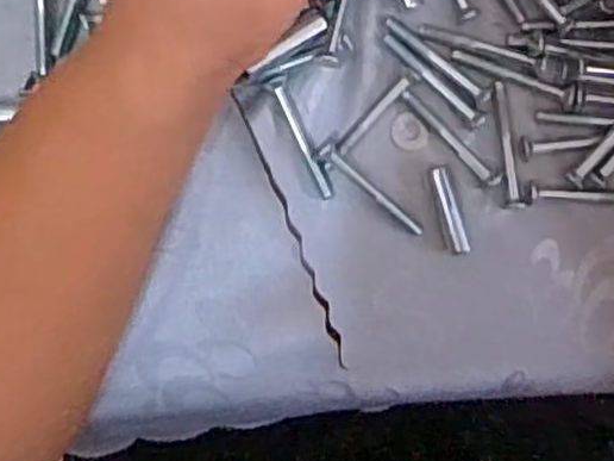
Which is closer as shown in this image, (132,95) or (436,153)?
(132,95)

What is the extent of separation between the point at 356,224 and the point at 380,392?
0.253ft

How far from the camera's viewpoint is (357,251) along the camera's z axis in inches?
14.01

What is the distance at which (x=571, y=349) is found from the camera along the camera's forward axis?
1.173 ft

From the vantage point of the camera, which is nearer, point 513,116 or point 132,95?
point 132,95

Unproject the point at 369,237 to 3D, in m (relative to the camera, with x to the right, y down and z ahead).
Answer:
(0.029, 0.003, 0.355)

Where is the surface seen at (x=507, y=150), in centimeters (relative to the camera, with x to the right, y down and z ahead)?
(8.9, -3.5, 34.5)

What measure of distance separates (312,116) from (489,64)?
8.0 centimetres

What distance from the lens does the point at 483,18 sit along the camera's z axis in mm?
342

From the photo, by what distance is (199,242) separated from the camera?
13.98 inches

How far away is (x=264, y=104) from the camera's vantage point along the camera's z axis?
0.347 metres

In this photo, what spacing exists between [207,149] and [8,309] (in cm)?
10.1

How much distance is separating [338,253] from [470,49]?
0.345 ft

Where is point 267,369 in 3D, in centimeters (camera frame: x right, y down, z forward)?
(-1.5, 6.0, 36.4)

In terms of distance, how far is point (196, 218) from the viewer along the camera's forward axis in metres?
0.354

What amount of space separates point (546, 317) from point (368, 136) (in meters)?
0.115

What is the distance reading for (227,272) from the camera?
0.357 metres

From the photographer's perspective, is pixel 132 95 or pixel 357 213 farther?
pixel 357 213

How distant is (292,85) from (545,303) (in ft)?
0.487

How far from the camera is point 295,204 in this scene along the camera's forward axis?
1.157 feet

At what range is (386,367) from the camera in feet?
1.193
